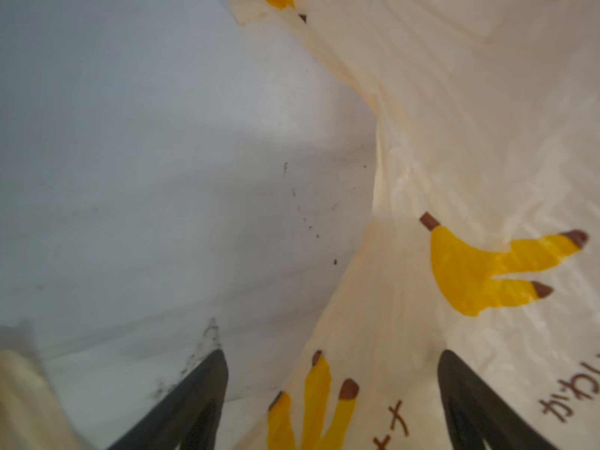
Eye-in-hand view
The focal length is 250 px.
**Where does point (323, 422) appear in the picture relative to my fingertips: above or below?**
below

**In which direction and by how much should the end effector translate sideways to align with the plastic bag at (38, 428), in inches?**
left by 5.2 inches

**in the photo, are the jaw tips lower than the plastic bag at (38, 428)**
no

